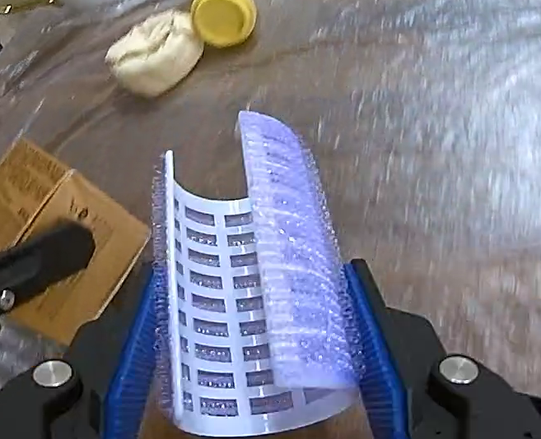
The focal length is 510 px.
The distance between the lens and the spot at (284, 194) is 0.105 metres.
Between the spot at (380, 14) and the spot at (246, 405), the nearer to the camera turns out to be the spot at (246, 405).
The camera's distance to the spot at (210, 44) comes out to 0.286 metres.
